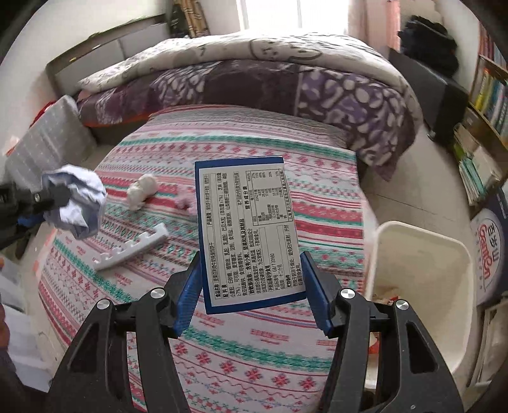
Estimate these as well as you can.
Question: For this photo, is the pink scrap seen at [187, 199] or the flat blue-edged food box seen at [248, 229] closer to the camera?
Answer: the flat blue-edged food box

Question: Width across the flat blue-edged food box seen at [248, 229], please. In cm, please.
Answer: 5 cm

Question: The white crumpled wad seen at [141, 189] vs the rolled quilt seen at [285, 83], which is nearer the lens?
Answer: the white crumpled wad

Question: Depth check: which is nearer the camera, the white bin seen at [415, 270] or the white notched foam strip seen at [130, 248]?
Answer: the white notched foam strip

